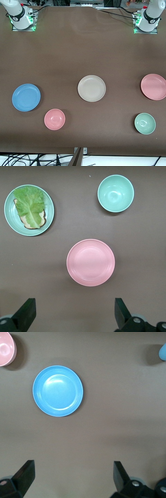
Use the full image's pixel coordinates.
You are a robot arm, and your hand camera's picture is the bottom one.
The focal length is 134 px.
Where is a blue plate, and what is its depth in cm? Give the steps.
Position in the image: (57, 390)
Edge pixels: (32, 391), (83, 391)
Size in the image = 83 - 32 = 51 px
Real size ≈ 20.0 cm
Distance from the camera = focal length * real size / size in the image = 134 * 20.0 / 51 = 52.5 cm
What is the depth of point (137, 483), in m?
0.102
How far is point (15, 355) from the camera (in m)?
0.498
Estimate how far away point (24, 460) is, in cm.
61.0
